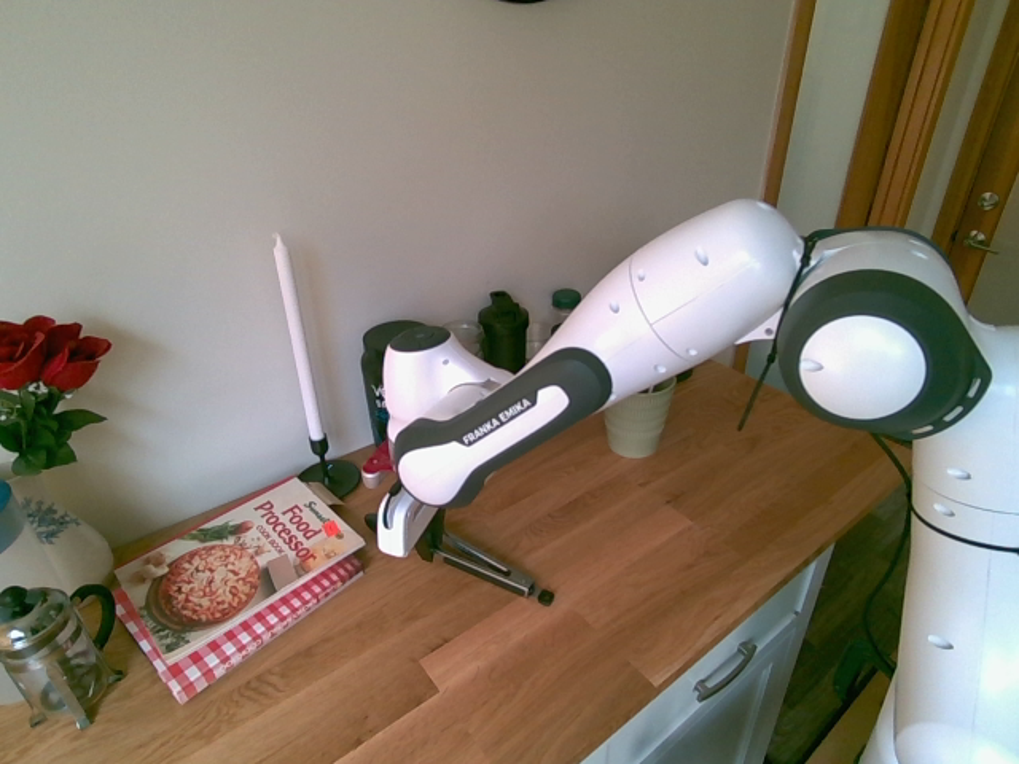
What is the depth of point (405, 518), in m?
0.74
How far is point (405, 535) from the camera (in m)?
0.75
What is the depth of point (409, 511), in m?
0.74
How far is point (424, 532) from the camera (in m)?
0.82
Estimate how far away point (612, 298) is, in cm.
52.3
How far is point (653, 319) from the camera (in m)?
0.50
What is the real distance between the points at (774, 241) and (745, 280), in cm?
3.4
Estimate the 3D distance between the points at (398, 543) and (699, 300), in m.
0.46
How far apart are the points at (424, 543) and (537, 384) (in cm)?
39.9
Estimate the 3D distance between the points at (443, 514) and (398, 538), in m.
0.14
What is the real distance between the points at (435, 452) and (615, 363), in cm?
19.4
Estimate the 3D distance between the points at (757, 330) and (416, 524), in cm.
46.4
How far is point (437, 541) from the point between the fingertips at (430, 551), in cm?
1.6
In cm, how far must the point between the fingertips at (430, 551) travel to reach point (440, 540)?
2.1
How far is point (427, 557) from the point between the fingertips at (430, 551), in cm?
2.7
